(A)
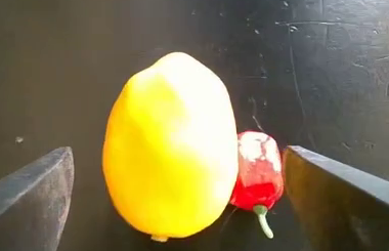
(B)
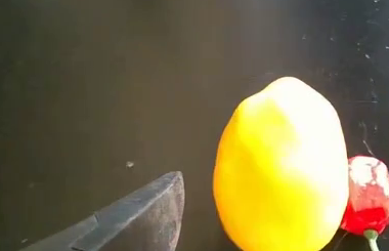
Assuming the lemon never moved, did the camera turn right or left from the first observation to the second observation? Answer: Left.
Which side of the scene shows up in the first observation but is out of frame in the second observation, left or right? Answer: Right.
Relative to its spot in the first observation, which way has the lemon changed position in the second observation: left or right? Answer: Right.
